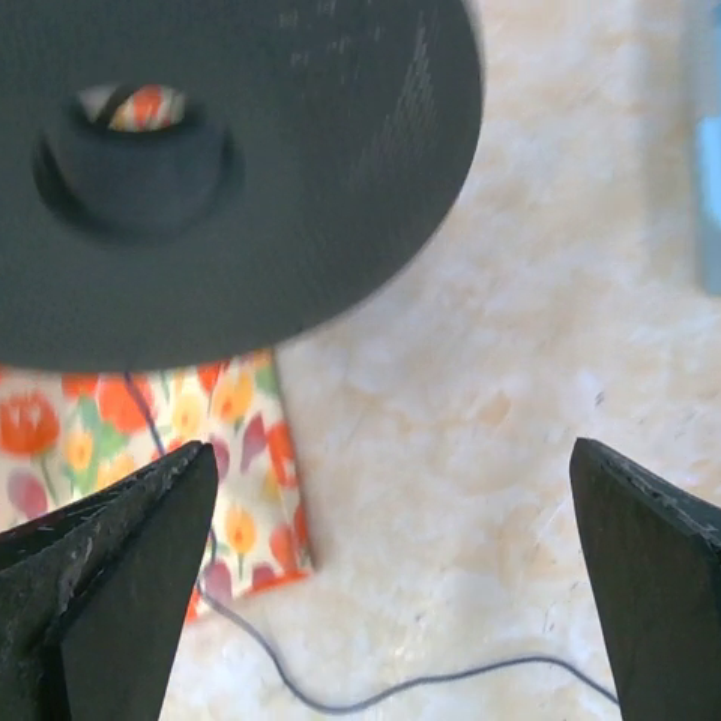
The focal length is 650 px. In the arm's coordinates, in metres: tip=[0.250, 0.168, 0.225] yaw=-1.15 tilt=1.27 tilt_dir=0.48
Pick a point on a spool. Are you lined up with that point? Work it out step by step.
Spool: at (120, 152)
Going straight down, the gripper lands at: (478, 556)
Gap right in the image ≈ -0.070 m
Gap up in the image ≈ 0.079 m
Image right, in the arm's axes = (cos(yaw), sin(yaw)) = (cos(-1.15), sin(-1.15)) = (0.408, -0.913)
Image up, in the arm's axes = (-sin(yaw), cos(yaw)) = (0.913, 0.408)
Move = gap right × image right + gap up × image up = -0.070 × (0.408, -0.913) + 0.079 × (0.913, 0.408) = (0.044, 0.096) m
Target = tip + move = (0.250, 0.168) + (0.044, 0.096) = (0.294, 0.264) m
Length of the move = √(0.044² + 0.096²) = 0.106 m
Lined up (within 0.02 m)? 0.106 ≥ 0.02, so no
